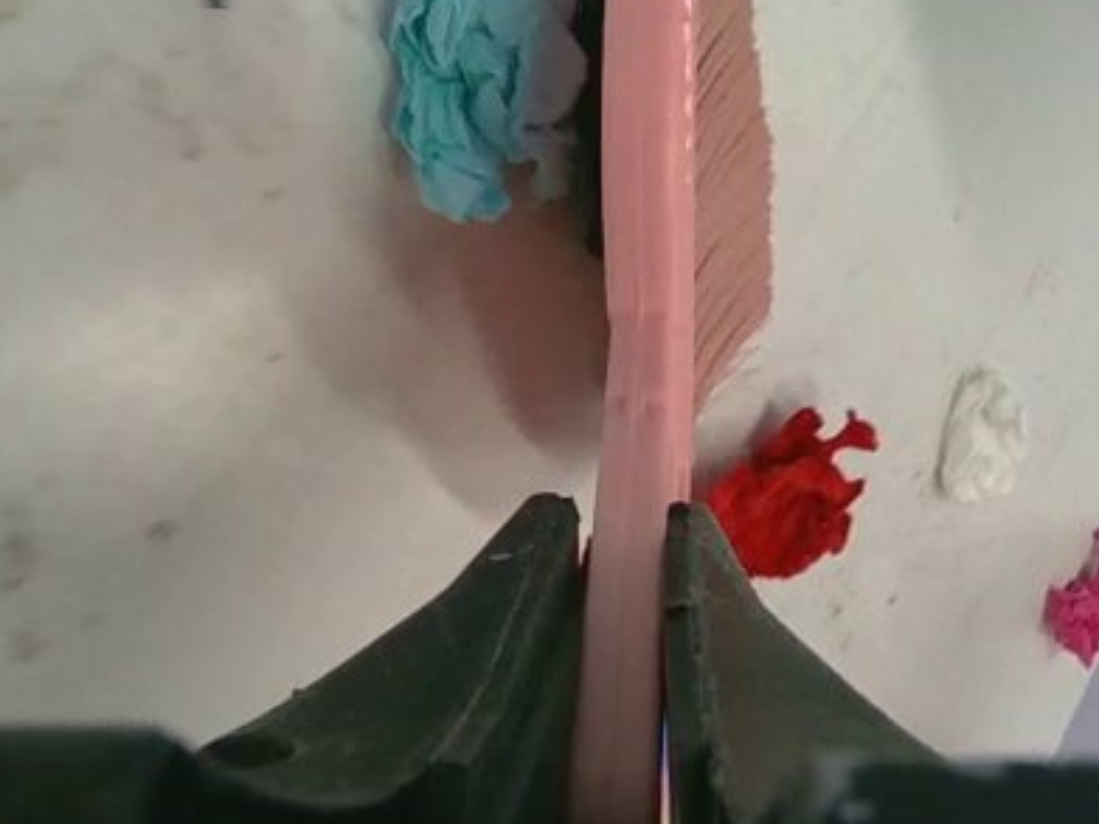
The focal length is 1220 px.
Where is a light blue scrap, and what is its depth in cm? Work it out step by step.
Position in the image: (476, 29)
Edge pixels: (386, 32), (569, 36)
Span in the image = √((569 - 386)² + (36 - 32)²) = 183 px
Physical span ≈ 3.0 cm
Distance = focal length × physical span / span in the image = 1220 × 3.0 / 183 = 20.0 cm
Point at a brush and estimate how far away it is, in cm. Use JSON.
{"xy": [670, 170], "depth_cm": 15.1}
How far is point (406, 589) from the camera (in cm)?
22.0
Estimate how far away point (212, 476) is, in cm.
18.0
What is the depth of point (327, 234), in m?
0.184
